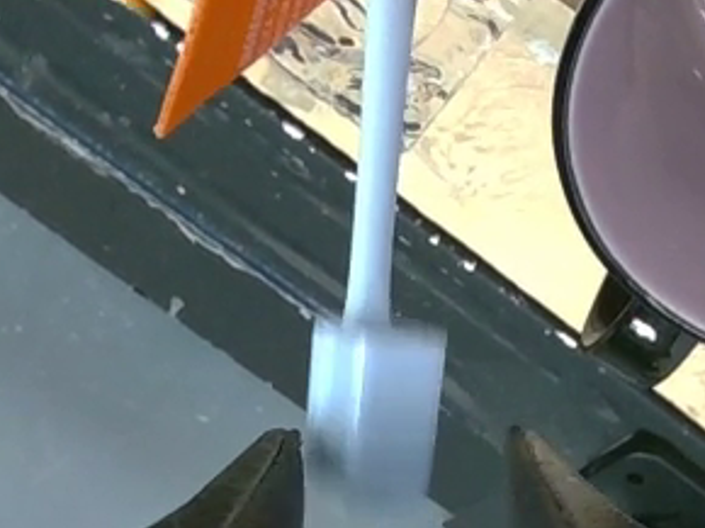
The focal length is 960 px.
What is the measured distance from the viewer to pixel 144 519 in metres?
0.495

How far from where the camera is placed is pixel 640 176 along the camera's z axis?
0.524 ft

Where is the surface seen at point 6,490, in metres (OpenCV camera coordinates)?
(-0.191, 0.126, 0.532)

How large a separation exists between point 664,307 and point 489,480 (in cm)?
22.8

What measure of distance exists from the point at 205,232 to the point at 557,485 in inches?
9.94

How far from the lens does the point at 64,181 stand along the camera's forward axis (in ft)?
1.170

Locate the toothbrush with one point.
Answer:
[385,173]

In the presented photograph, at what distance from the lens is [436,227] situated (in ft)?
1.032

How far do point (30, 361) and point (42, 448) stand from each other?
0.230ft

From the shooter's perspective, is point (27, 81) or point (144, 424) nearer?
point (27, 81)

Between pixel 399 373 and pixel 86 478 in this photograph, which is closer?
pixel 399 373

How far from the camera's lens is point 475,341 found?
0.334 metres

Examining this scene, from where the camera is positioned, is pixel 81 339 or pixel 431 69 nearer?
pixel 431 69

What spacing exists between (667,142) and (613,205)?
2.3cm

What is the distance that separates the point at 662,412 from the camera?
0.324 m

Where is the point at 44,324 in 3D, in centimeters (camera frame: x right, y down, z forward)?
(-13.1, 2.7, 41.7)

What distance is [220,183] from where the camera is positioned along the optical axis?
13.13 inches

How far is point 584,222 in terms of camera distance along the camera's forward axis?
0.501 ft
